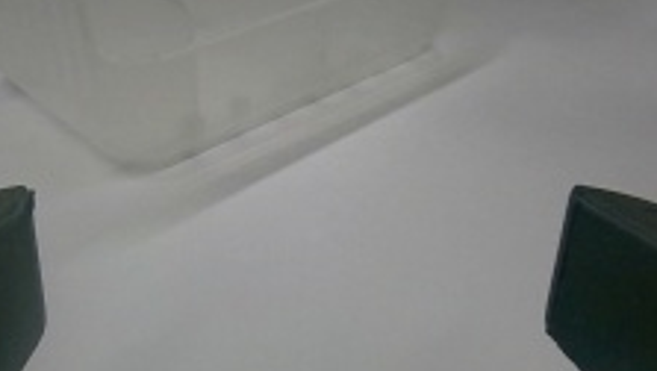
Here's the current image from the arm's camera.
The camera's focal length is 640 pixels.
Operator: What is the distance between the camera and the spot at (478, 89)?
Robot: Around 13.8 in.
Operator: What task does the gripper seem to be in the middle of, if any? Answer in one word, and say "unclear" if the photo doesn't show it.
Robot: Unclear
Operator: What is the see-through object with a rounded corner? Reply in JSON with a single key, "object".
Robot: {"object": "clear container"}
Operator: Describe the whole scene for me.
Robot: A clear, see-through container sits on a plain white surface, partly cut off by the top of the photo. The two dark jaws of a gripper show at the left and right edges, with nothing held between them. The picture is a little blurry, and a soft shadow lies beside the container.
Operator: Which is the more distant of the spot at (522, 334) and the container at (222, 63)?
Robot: The container at (222, 63).
